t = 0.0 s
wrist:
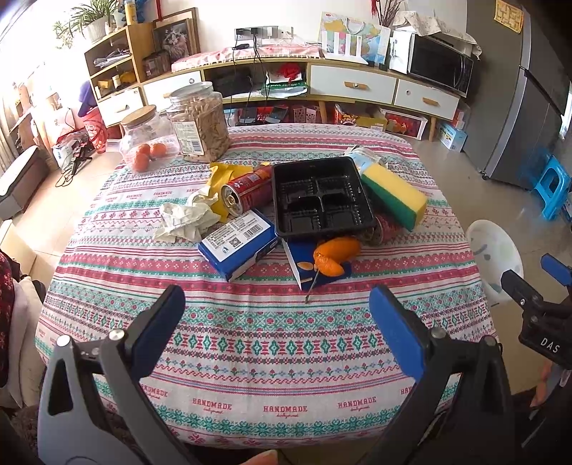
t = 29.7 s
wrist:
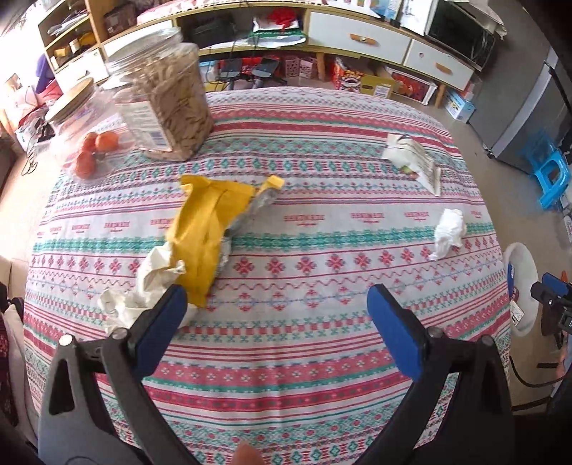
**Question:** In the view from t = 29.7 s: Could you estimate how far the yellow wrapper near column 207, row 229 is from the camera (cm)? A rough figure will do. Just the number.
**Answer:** 18

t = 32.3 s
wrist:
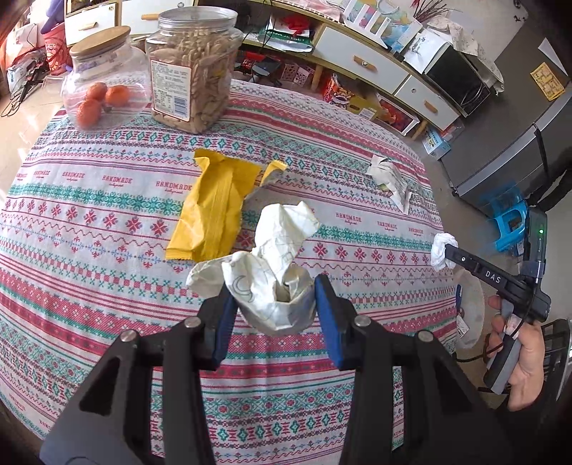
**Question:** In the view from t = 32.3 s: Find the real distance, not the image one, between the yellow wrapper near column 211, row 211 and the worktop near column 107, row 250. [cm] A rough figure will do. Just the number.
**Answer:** 11

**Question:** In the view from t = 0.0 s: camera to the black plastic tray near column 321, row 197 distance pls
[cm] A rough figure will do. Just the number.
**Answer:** 26

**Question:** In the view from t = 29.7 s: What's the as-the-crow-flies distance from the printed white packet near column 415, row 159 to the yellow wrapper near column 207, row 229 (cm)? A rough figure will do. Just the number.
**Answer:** 26

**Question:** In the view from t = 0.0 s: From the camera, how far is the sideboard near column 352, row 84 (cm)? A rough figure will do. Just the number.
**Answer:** 90

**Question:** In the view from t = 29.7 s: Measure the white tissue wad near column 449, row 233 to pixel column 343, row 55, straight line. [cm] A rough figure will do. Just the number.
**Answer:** 93

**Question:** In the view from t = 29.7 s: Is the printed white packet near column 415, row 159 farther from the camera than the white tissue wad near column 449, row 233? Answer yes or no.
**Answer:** yes

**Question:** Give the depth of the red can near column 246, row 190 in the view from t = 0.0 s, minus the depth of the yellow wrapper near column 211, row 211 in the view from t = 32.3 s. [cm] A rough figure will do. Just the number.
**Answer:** 9

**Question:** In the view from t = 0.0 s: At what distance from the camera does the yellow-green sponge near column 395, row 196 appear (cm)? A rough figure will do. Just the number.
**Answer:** 22

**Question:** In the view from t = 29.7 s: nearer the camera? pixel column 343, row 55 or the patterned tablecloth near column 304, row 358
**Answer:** patterned tablecloth near column 304, row 358

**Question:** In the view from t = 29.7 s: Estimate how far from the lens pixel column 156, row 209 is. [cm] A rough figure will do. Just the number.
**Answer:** 21

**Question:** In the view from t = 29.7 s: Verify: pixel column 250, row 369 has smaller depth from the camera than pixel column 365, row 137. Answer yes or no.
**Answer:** yes

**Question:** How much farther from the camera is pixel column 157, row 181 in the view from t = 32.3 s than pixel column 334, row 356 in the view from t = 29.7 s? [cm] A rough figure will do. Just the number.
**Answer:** 4

